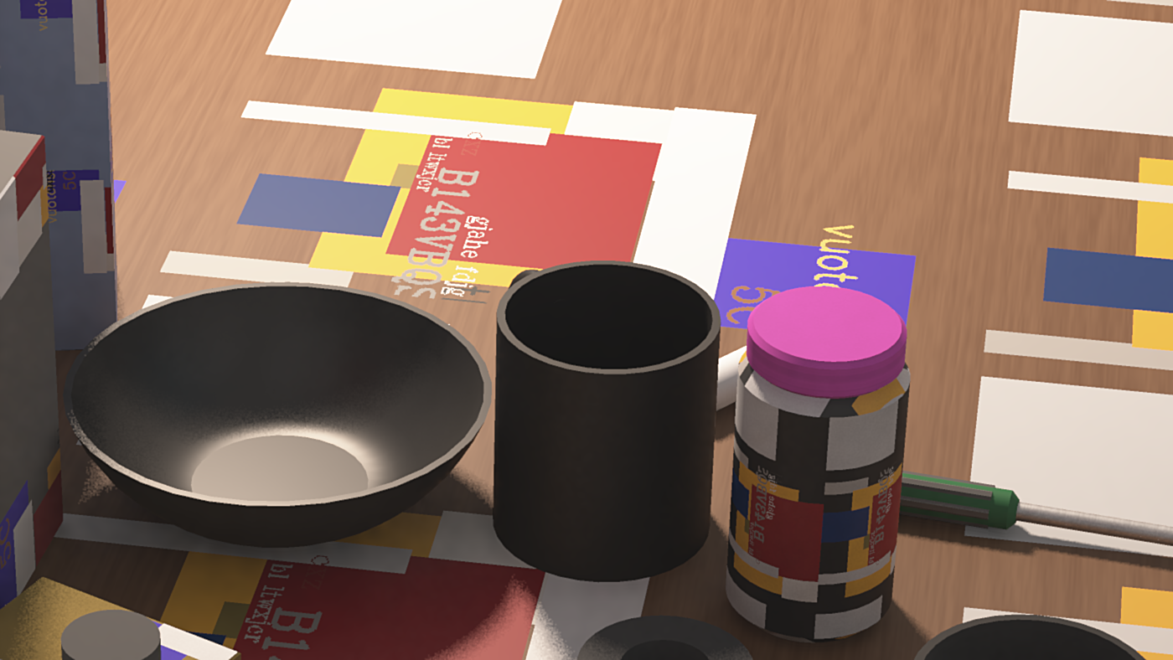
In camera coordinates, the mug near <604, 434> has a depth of 4.5 ft.
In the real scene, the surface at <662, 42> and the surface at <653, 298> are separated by 1.3 ft, point to point.
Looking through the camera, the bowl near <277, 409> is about 4.9 ft away.
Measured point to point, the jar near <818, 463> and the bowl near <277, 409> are 0.8 ft apart.
